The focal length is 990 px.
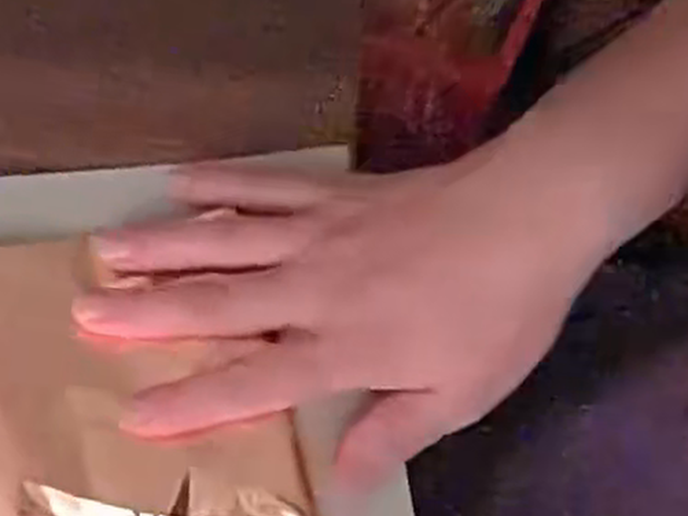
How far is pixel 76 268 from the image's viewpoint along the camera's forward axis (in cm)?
34.8

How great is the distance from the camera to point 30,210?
1.144 feet

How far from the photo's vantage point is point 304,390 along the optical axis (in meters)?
0.33

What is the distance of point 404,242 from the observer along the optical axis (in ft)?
1.06

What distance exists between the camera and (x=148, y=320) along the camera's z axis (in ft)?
1.10

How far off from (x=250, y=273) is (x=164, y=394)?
50 millimetres

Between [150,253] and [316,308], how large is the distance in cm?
6.5

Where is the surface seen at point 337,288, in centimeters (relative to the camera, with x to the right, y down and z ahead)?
(-0.2, 1.0, 32.3)

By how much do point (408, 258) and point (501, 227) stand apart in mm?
32

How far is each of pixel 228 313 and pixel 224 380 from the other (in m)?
0.02

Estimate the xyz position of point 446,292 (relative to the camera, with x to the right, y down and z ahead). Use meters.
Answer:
(0.033, 0.011, 0.319)

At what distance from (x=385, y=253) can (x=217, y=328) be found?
0.209 feet

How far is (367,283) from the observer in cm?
31.8

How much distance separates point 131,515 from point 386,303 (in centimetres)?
10.9

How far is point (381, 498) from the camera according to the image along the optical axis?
1.106 feet

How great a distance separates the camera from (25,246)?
1.125 ft

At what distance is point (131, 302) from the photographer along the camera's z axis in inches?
13.18

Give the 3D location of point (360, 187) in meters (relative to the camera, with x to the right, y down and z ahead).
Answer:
(0.006, -0.025, 0.348)
